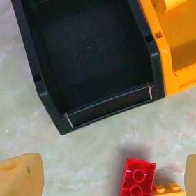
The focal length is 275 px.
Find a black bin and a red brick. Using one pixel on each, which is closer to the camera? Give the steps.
Black bin: at (83, 37), depth ≈ 34.4 cm
Red brick: at (134, 192), depth ≈ 29.0 cm
Compare the depths: 29.0 < 34.4
Answer: red brick
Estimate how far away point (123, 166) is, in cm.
31.3
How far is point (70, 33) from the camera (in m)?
0.345
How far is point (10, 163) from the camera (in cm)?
8.1
